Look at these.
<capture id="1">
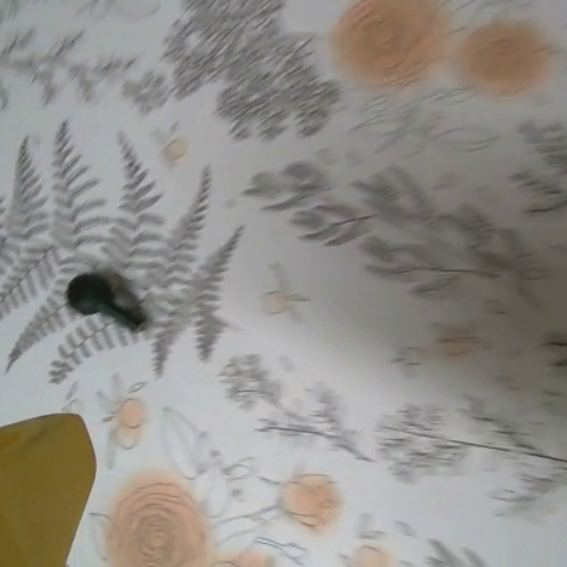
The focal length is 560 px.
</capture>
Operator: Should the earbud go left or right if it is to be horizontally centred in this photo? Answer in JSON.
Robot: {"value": "right"}
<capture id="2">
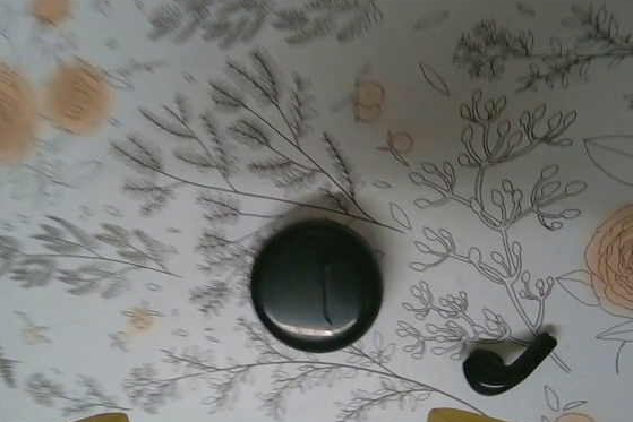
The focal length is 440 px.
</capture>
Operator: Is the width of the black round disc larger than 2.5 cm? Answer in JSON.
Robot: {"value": true}
